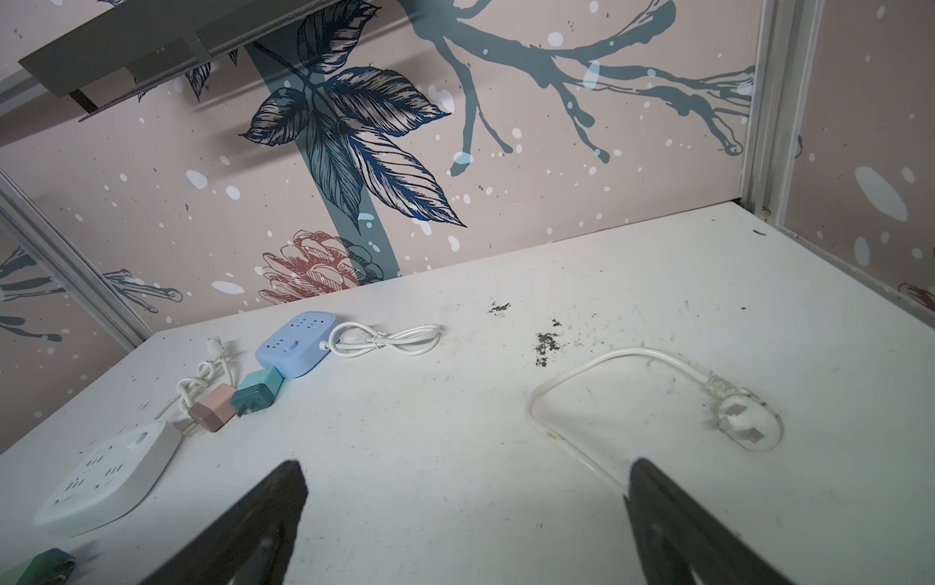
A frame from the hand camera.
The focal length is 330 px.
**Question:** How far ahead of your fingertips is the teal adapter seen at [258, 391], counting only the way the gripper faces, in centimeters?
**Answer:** 23.7

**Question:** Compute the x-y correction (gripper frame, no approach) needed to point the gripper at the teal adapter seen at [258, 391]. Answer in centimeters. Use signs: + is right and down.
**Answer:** (-24.4, 19.1)

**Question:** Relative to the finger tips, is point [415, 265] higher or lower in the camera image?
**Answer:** higher

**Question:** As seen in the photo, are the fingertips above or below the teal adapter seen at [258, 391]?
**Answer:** below

